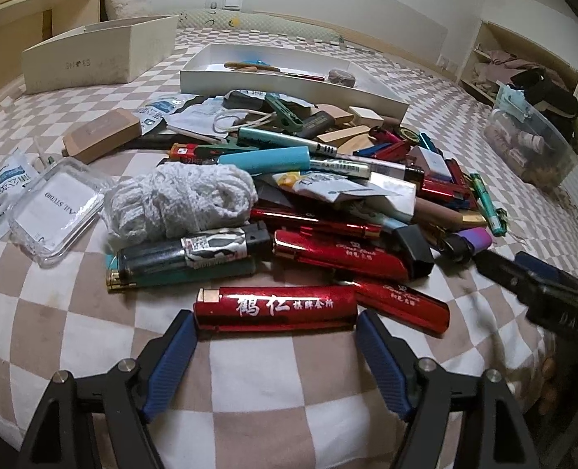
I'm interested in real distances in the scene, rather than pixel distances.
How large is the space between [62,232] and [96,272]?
42 mm

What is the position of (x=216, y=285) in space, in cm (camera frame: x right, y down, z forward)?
(-3.7, 2.6, 12.4)

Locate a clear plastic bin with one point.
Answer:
(534, 147)

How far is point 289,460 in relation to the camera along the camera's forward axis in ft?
0.234

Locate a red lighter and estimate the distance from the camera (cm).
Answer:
[278,305], 11.1 cm

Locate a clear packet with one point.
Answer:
(56,213)

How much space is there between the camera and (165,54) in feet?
1.454

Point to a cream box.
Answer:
[85,65]

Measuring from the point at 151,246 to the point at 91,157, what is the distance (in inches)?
5.35

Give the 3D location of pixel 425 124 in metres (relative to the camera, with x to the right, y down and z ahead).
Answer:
(0.278, -0.226, 0.423)

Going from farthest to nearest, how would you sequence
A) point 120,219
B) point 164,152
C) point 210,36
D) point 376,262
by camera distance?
point 210,36
point 164,152
point 376,262
point 120,219

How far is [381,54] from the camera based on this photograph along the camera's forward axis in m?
0.965

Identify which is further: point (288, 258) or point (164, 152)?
point (164, 152)

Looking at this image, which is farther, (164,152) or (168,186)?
(164,152)

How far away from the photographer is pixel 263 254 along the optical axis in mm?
134

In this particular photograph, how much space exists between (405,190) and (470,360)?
132mm

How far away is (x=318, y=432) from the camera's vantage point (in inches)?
3.24

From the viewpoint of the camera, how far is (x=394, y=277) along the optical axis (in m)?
0.138

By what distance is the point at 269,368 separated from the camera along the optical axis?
0.100 m

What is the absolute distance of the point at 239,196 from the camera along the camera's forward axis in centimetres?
12.8

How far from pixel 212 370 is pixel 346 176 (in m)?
0.153

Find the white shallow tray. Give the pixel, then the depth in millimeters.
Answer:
[291,85], 269 millimeters
